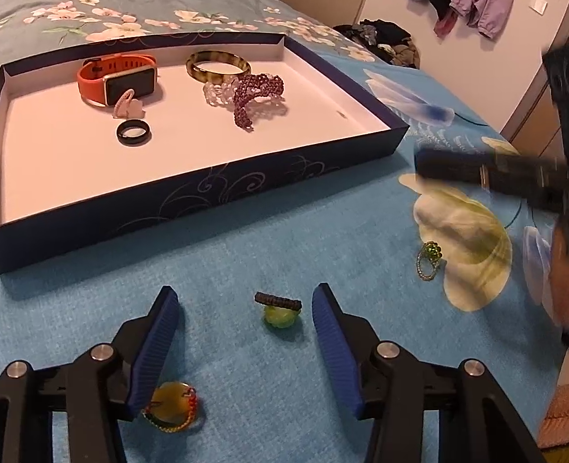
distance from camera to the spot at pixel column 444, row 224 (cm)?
21.8
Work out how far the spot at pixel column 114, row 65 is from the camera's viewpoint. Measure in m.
0.203
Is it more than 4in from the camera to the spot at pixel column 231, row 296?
yep
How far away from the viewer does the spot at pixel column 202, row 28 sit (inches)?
21.5
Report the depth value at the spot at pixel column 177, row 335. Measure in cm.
11.6
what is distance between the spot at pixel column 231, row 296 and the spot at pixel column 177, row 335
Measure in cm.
3.0
